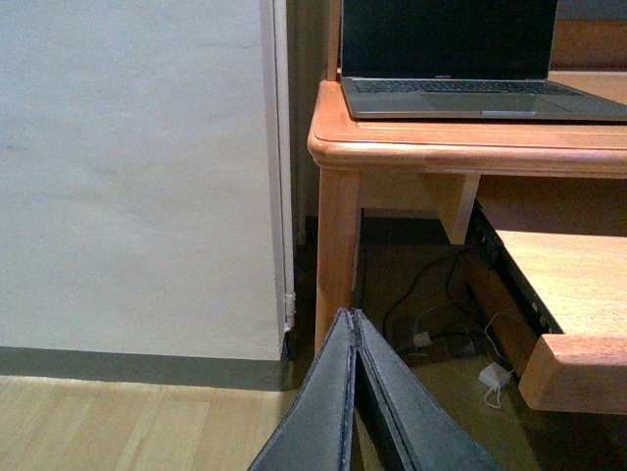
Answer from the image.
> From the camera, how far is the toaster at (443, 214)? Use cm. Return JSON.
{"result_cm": null}
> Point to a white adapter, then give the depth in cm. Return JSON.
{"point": [493, 377], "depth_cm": 99.0}
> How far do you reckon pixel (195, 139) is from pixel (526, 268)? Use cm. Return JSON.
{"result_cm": 54.2}
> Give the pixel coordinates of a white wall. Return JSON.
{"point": [127, 167]}
